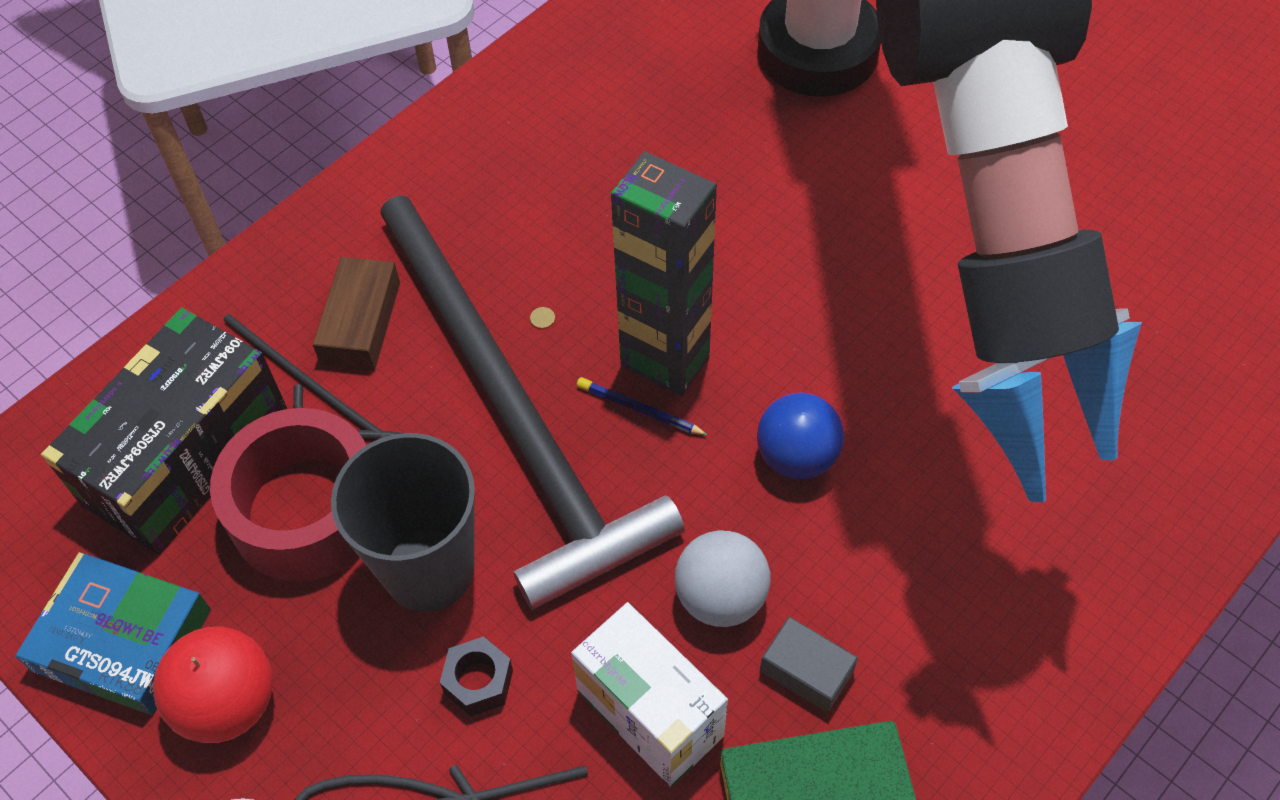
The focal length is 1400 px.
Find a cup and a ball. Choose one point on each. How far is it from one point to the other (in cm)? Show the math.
Cup: at (410, 516), depth ~ 89.8 cm
Ball: at (800, 435), depth ~ 89.0 cm
Offset in the image plane ~ 25.5 cm
Depth offset = 89.8 - 89.0 = 0.8 cm
Distance = sqrt(offset in the image plane**2 + depth offset**2) = sqrt(25.5**2 + 0.8**2) = 25.5 cm
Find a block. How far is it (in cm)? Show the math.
Pixel: (357, 313)
Edge pixels: (341, 366), (372, 260)
Apparent size = sqrt((372 - 341)**2 + (366 - 260)**2) = 110 px
Real size ~ 8.1 cm
Depth = focal length * real size / apparent size = 1400 * 8.1 / 110 = 103.1 cm
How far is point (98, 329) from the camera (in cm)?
204.0
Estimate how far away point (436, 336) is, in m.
1.00
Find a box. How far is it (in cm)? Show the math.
Pixel: (163, 429)
Edge pixels: (93, 513), (242, 342)
Apparent size = sqrt((242 - 93)**2 + (513 - 342)**2) = 227 px
Real size ~ 14.5 cm
Depth = focal length * real size / apparent size = 1400 * 14.5 / 227 = 89.4 cm
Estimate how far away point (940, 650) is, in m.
0.87
